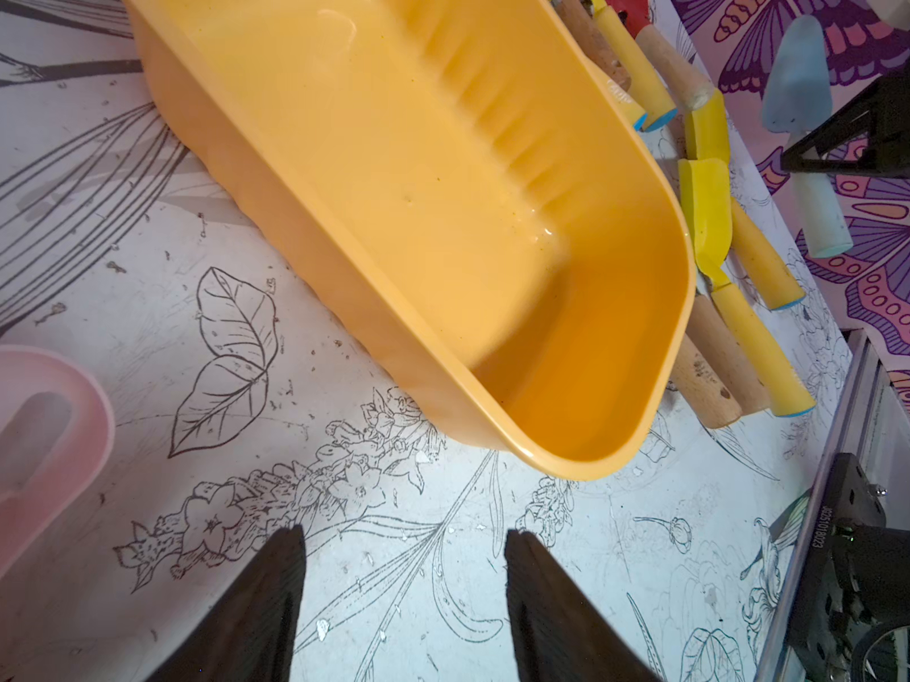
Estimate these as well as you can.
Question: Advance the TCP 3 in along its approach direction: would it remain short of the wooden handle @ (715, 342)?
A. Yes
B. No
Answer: A.

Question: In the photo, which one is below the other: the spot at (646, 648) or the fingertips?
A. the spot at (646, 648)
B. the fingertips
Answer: A.

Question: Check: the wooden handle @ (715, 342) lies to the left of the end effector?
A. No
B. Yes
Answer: A.

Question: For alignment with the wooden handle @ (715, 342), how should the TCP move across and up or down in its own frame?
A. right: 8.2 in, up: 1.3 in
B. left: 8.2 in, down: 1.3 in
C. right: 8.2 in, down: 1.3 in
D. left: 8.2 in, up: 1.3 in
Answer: C.

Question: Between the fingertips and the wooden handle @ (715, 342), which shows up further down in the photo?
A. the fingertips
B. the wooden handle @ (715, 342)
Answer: A.

